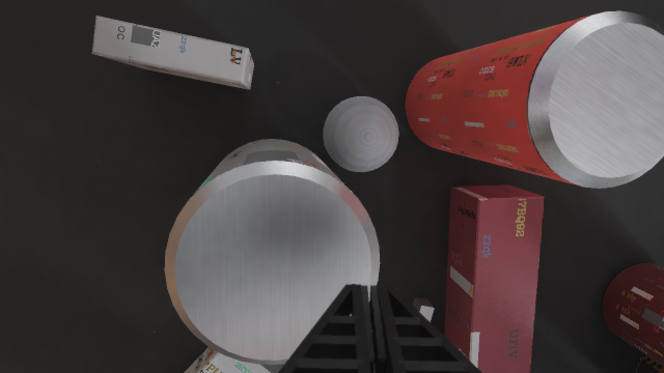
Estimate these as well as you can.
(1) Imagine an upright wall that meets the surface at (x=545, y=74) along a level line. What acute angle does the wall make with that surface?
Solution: 45 deg
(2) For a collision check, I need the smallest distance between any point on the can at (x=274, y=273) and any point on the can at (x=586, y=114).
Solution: 5.2cm
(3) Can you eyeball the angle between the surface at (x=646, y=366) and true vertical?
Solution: 0 deg
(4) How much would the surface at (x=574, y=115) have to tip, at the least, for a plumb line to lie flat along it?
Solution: 90 deg
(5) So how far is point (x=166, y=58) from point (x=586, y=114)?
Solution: 14.4cm
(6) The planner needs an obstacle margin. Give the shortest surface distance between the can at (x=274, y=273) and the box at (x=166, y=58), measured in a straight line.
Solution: 2.7cm
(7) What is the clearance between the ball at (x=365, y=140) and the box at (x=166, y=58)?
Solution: 4.2cm
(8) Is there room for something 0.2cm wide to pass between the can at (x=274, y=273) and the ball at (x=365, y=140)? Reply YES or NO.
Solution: YES
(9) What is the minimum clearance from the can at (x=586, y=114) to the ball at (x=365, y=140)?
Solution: 1.1cm
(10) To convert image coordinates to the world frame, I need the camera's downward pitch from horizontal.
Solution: 77 deg
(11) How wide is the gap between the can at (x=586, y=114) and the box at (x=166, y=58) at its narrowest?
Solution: 8.5cm
